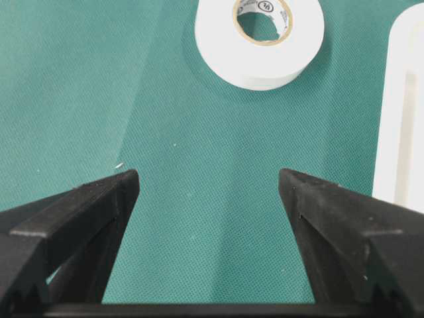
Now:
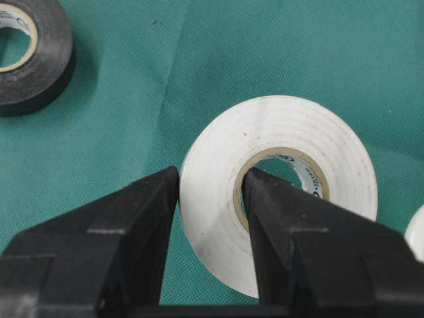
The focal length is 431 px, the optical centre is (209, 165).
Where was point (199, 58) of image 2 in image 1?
out of view
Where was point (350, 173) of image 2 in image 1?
out of view
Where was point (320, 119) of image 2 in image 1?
out of view
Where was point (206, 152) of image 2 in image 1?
out of view
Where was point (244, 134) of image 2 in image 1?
out of view
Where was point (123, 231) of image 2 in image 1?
on the gripper
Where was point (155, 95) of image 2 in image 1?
out of view
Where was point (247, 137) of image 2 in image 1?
out of view
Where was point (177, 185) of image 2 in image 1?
on the gripper
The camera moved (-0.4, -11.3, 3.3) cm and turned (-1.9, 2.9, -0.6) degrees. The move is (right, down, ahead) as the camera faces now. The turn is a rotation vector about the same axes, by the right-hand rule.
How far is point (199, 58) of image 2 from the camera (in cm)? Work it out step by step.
Match in image 1: out of view, so can't triangulate
Depth by eye ≈ 24.7 cm
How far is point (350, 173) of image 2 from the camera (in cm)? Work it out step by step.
Match in image 1: out of view, so can't triangulate
Depth by eye ≈ 15.7 cm
